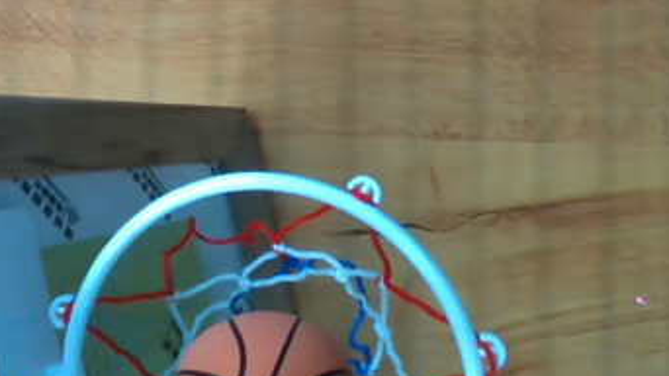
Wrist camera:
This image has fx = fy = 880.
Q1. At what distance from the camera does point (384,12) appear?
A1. About 53.9 centimetres from the camera.

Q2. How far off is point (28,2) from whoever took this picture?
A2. That's 51.1 centimetres.

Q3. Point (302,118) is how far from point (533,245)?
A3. I'd say 15.9 centimetres.

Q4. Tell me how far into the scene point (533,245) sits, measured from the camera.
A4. That's 54.4 centimetres.

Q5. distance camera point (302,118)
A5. I'd estimate 52.9 centimetres.

